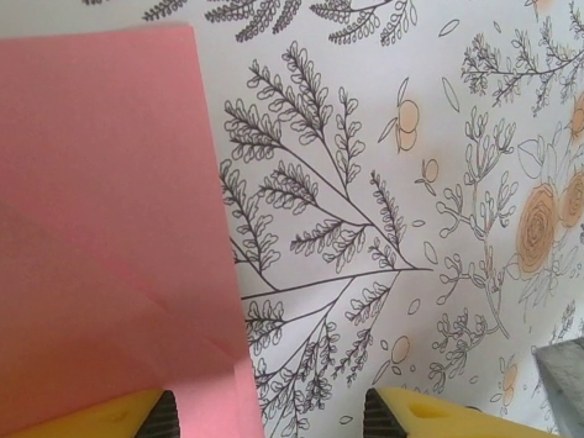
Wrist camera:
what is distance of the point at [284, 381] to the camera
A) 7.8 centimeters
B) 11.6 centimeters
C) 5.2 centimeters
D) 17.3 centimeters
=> B) 11.6 centimeters
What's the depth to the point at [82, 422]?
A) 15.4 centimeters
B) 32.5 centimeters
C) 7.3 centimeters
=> C) 7.3 centimeters
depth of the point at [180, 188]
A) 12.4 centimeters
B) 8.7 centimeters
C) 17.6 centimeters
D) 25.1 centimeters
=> B) 8.7 centimeters
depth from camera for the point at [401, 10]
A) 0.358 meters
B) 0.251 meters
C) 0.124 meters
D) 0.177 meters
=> C) 0.124 meters
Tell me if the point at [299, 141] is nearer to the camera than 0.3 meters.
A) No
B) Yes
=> B) Yes
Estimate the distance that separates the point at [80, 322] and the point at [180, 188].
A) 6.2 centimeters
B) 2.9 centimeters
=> B) 2.9 centimeters
